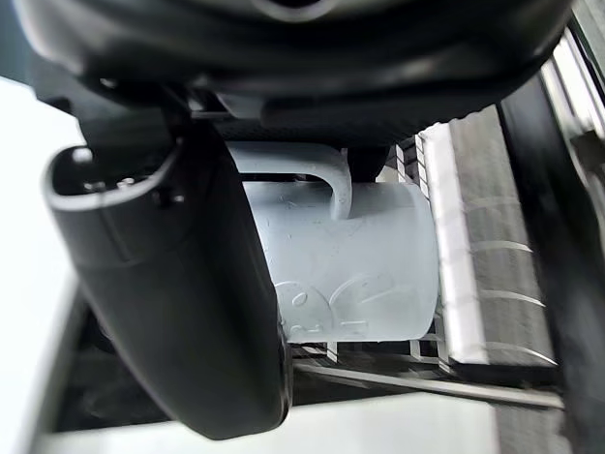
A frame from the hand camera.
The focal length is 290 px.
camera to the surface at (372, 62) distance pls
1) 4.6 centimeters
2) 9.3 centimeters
1
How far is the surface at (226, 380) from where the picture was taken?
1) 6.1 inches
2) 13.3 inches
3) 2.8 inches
3
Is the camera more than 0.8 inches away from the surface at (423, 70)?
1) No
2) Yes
2
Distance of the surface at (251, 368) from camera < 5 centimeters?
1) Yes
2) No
2
